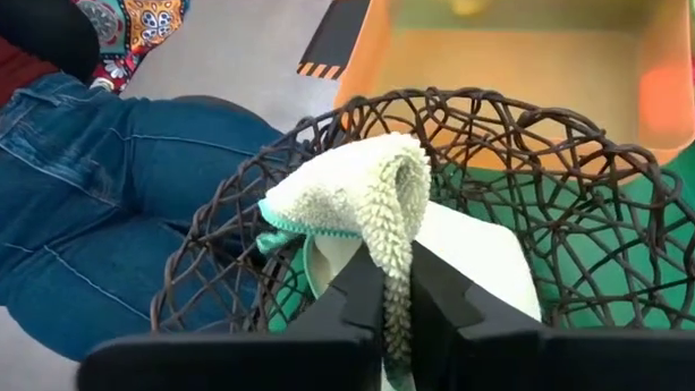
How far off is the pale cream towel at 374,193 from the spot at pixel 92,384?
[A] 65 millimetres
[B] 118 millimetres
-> [A] 65 millimetres
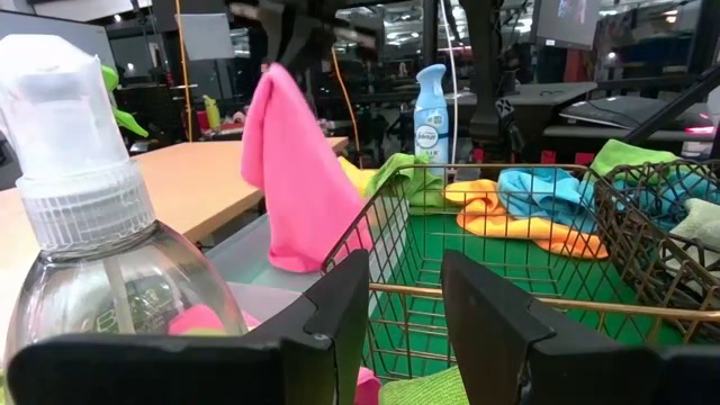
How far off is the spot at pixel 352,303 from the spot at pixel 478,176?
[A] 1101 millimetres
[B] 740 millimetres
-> [B] 740 millimetres
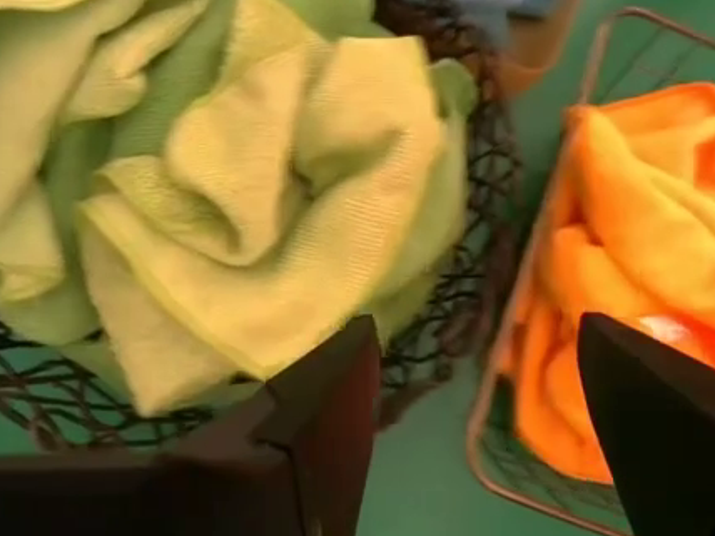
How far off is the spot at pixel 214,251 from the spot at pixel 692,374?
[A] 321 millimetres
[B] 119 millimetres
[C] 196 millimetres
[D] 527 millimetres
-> [C] 196 millimetres
